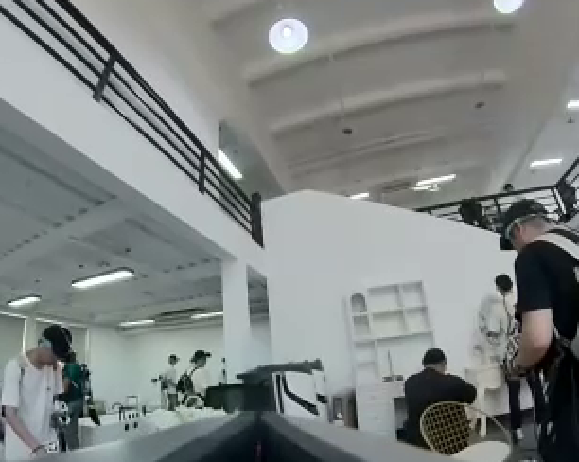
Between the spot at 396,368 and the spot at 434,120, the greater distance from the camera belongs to the spot at 434,120.
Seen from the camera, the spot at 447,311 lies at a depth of three hundred thirty-eight centimetres.
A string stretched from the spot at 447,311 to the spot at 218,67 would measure five hundred twelve centimetres.
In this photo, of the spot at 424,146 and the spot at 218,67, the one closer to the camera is the spot at 218,67.
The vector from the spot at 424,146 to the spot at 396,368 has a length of six hundred sixty-five centimetres.
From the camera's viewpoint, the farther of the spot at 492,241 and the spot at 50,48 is the spot at 492,241.
